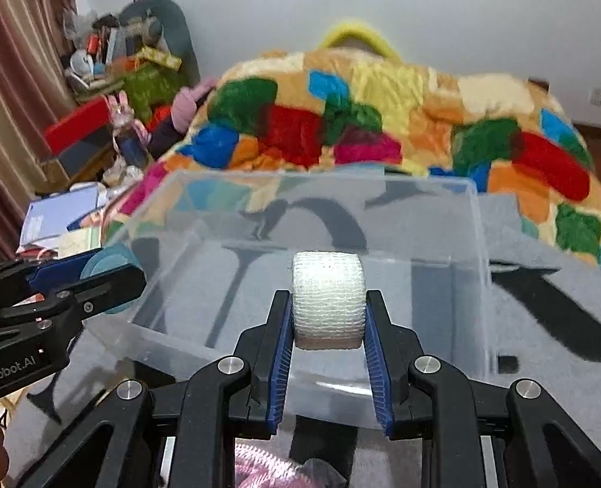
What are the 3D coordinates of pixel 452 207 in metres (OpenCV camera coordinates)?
(0.109, -0.025, 0.222)

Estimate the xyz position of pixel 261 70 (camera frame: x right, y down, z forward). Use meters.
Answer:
(-0.094, -0.394, 0.688)

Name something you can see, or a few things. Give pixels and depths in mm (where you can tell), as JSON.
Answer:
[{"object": "tape roll", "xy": [105, 267]}, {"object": "white bandage roll", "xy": [329, 300], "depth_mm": 114}]

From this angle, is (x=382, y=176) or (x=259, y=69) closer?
(x=382, y=176)

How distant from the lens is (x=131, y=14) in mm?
1353

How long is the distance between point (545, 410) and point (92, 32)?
88.31 inches

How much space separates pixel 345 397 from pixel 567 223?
465 mm

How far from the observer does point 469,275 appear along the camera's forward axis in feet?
0.610

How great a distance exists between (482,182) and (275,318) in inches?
18.96

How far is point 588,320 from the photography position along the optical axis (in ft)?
0.577

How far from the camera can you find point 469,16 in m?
1.102

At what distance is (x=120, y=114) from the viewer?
0.983m

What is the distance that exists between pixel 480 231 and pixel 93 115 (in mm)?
1251

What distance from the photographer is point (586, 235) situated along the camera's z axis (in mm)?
365

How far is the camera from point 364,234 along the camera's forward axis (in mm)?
263

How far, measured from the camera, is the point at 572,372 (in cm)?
15.5

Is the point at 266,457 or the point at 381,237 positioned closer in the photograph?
the point at 266,457

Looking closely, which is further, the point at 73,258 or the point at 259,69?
the point at 259,69
